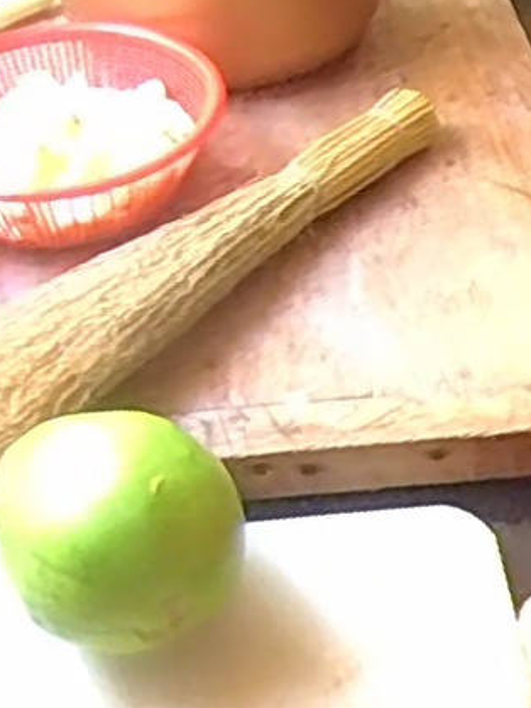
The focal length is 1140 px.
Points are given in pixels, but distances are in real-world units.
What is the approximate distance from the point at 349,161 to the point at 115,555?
290 mm

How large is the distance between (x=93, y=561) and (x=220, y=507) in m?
0.048

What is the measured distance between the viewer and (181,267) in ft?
1.750

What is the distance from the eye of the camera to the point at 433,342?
544 mm

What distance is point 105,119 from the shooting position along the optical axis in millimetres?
647

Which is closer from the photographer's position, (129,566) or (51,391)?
(129,566)

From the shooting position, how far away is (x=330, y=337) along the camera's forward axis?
0.549 meters

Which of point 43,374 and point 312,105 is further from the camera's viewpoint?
point 312,105

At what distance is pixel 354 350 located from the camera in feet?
1.768

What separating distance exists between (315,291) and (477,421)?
11.9cm

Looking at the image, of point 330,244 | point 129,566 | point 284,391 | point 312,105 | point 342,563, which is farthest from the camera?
point 312,105

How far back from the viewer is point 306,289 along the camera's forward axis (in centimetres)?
57.6

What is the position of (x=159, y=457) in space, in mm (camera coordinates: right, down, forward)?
(-37, 37, 413)

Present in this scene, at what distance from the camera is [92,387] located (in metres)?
0.487

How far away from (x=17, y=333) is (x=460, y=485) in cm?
20.8

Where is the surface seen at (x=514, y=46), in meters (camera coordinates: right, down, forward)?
(0.170, -0.211, 0.758)

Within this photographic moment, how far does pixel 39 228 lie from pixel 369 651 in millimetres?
275

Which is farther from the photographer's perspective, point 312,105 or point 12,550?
point 312,105

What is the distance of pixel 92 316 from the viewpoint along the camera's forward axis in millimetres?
512

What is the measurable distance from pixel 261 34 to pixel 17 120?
0.159 m

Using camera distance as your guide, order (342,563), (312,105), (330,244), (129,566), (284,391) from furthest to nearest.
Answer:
1. (312,105)
2. (330,244)
3. (284,391)
4. (342,563)
5. (129,566)

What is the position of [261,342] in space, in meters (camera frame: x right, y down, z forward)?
(-0.002, -0.006, 0.550)

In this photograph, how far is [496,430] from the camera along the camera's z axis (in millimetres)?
497
